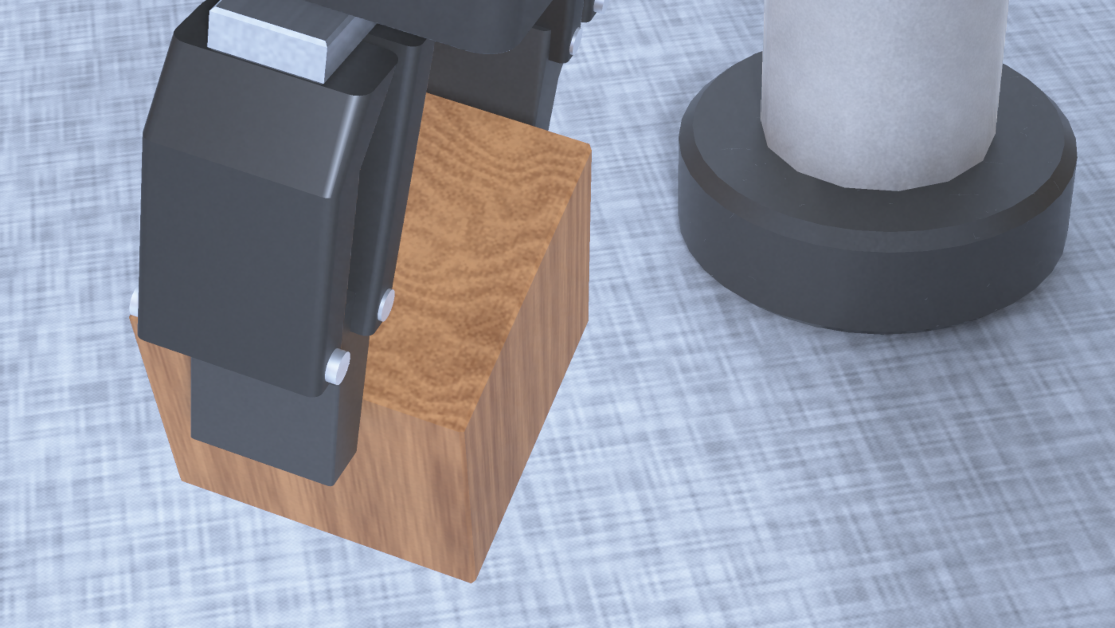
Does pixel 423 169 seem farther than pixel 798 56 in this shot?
No

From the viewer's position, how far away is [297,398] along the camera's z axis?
0.314 meters

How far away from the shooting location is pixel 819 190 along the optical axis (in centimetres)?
64.3

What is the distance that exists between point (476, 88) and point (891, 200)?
11.20 inches

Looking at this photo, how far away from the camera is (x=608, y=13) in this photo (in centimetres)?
79.4

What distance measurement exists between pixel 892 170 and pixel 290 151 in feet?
1.257

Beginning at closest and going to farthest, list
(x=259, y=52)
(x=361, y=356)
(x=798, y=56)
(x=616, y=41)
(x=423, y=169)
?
(x=259, y=52) → (x=361, y=356) → (x=423, y=169) → (x=798, y=56) → (x=616, y=41)

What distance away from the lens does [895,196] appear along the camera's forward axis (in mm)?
640

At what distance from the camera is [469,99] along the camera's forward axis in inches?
14.78

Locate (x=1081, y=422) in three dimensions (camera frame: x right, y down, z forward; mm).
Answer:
(139, 29, 614)

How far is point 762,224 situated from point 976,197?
0.060m

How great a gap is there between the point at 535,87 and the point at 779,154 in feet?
0.966

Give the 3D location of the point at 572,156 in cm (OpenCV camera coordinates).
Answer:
(0.2, -2.4, 34.6)

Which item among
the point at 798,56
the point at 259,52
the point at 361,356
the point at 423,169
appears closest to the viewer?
the point at 259,52

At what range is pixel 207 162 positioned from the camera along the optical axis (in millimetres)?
278

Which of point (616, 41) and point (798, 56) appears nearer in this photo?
point (798, 56)

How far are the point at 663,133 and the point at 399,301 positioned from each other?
408 mm

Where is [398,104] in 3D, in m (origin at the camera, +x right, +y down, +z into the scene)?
(-0.020, -0.026, 0.289)

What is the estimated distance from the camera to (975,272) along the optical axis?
63.5 cm

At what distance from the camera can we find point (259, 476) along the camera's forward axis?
0.363m

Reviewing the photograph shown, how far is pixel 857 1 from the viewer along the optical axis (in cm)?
60.8

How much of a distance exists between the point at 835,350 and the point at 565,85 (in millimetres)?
162
